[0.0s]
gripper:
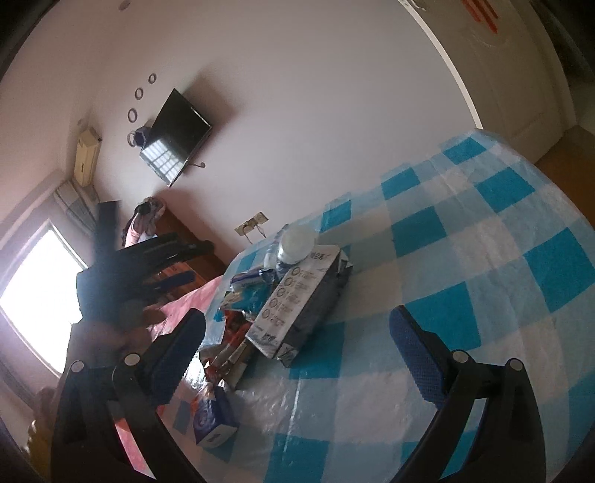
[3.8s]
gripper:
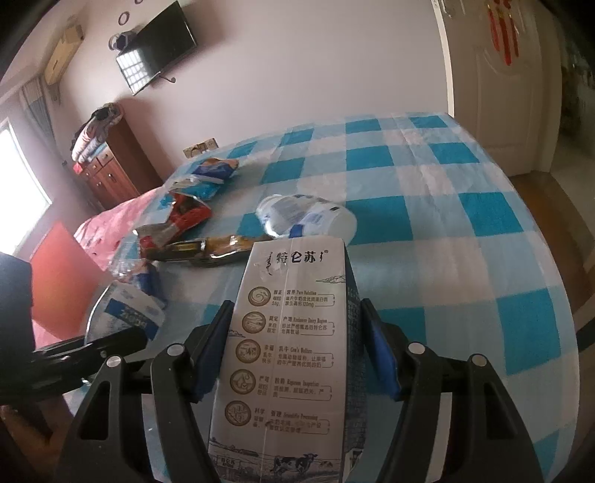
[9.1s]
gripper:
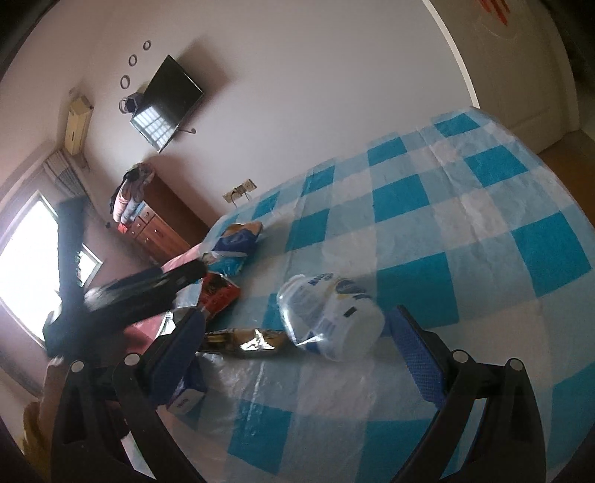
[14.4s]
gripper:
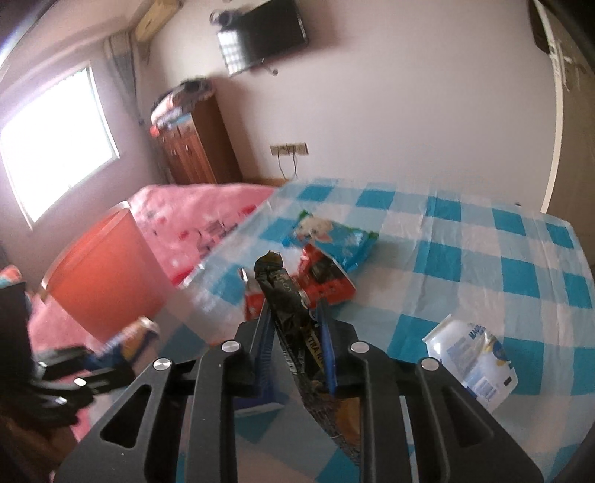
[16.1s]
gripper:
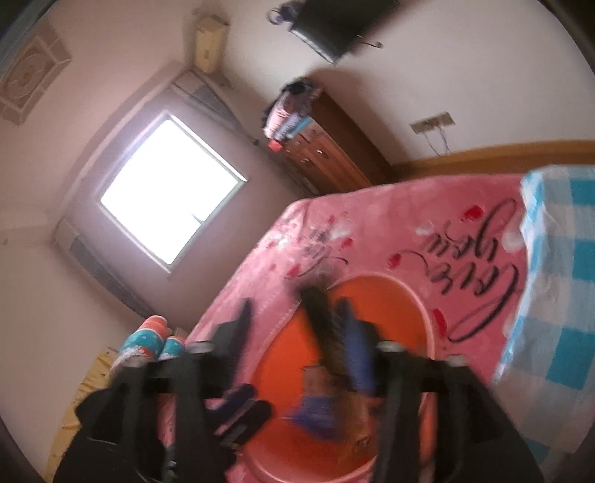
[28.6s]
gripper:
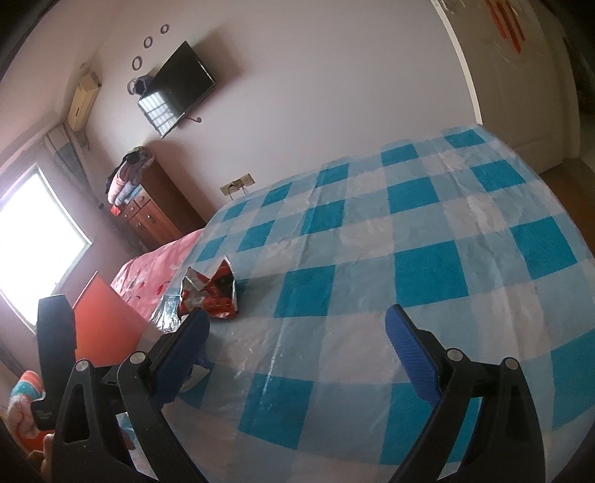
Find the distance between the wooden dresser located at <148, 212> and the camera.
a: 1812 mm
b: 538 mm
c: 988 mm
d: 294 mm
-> a
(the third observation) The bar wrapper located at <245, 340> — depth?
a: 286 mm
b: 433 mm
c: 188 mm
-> c
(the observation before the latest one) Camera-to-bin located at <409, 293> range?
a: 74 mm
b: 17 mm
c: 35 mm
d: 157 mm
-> d
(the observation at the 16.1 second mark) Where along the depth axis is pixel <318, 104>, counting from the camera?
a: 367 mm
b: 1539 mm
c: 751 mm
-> b
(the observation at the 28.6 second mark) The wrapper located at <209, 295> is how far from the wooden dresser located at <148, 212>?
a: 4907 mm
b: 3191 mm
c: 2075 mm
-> c
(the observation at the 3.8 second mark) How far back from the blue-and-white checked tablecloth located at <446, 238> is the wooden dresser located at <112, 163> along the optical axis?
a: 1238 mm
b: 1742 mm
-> a
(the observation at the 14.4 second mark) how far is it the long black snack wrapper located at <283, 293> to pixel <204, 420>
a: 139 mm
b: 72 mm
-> b
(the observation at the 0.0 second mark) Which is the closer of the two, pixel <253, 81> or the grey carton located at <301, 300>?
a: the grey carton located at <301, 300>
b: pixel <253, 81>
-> a
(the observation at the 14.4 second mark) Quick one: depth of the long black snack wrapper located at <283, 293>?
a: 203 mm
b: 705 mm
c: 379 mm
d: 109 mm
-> d
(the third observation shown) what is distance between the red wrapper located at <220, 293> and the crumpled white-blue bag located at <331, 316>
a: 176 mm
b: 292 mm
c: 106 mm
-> a
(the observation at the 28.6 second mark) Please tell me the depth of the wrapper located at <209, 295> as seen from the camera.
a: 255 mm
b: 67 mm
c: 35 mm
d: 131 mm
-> a
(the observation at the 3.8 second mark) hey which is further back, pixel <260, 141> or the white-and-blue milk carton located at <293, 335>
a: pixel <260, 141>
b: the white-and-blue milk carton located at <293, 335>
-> a
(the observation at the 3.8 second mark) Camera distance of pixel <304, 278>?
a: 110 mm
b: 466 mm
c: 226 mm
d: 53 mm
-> a
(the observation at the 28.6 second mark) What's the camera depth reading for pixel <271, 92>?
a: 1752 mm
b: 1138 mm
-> b
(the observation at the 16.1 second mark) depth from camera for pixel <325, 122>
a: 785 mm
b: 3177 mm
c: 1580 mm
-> c
